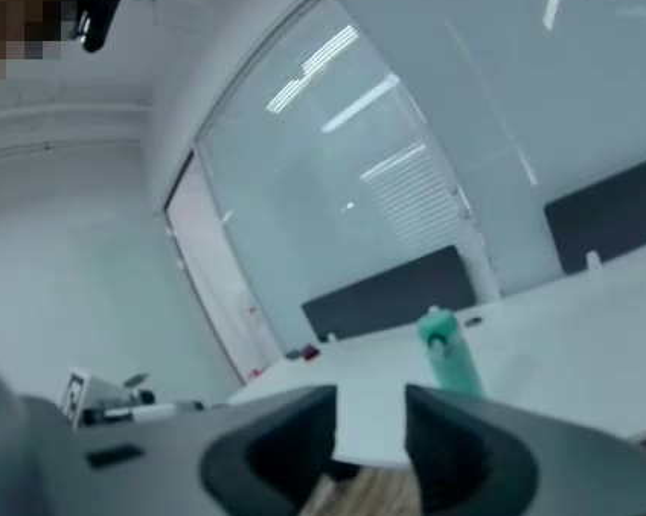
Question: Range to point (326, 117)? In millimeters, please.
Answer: 921

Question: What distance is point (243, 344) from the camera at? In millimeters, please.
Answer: 2483

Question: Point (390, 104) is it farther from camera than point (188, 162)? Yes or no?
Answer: no

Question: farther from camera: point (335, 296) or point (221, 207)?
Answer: point (221, 207)

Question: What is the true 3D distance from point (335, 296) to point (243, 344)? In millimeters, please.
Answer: 1926

